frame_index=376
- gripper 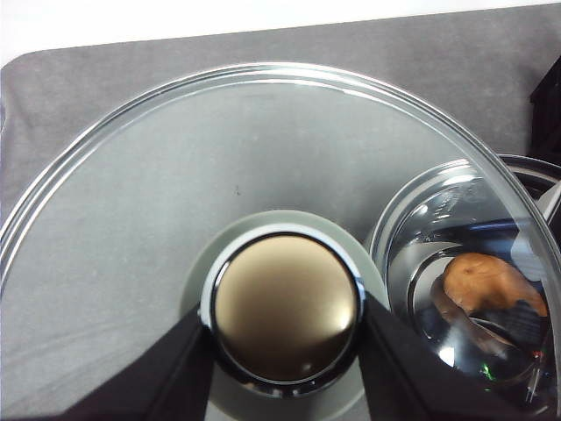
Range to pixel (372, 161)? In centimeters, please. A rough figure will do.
53 centimetres

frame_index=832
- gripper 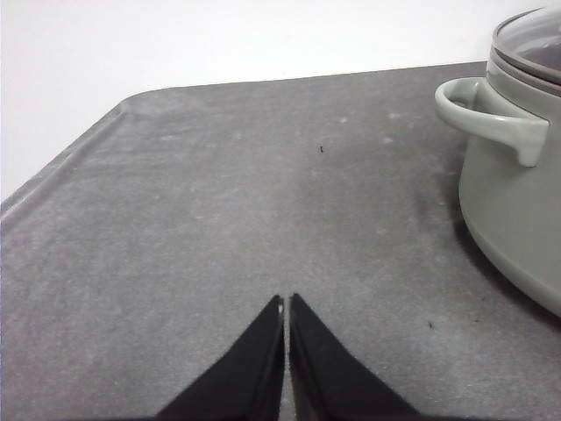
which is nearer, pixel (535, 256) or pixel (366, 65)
pixel (535, 256)

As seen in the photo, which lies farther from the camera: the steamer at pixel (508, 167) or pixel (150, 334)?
pixel (150, 334)

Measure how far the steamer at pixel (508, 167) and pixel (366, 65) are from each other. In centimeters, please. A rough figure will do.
55 centimetres

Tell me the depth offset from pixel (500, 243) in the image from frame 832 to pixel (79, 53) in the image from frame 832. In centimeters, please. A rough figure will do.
48 centimetres

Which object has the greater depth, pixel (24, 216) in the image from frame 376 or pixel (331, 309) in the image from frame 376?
pixel (24, 216) in the image from frame 376

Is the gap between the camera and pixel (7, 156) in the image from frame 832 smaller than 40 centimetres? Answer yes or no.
no

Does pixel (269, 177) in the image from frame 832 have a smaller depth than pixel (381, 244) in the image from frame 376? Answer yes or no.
no

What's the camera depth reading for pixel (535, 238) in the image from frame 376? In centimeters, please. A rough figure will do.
17 centimetres

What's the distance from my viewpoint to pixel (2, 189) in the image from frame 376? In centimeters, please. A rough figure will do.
52 centimetres

